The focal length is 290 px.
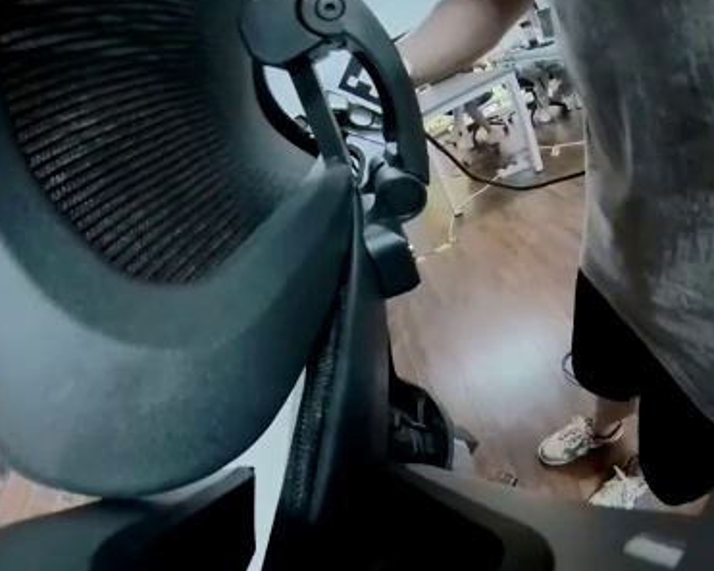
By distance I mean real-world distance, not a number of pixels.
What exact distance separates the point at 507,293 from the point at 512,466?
0.762 metres

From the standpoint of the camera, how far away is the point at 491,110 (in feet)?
8.492

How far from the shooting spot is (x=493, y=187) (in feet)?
6.647

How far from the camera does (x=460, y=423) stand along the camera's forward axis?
0.965 m

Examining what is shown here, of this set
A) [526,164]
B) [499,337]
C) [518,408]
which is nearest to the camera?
[518,408]

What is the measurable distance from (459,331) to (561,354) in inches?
17.14

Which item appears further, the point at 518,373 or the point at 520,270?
the point at 520,270

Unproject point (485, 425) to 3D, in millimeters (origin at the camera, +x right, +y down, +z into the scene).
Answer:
(460, 473, 912)

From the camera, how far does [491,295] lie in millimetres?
1333

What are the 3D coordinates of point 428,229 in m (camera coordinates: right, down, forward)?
(0.498, -0.392, 2.040)

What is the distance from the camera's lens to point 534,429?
822mm

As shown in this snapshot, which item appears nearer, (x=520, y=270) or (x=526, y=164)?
(x=520, y=270)

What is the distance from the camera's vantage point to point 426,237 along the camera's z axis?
1.979 meters

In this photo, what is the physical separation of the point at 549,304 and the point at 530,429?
54.3cm

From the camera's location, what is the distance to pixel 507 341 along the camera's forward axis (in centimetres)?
112.0

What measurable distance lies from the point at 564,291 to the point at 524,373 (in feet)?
1.420

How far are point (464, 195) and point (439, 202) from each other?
0.196m

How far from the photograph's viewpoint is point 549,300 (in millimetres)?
1147

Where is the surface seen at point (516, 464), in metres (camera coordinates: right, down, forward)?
(0.520, 0.542, 0.770)

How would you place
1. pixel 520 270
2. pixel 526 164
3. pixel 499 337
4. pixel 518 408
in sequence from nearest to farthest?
pixel 518 408
pixel 499 337
pixel 520 270
pixel 526 164

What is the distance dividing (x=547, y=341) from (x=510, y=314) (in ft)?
0.683

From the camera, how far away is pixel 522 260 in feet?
4.562
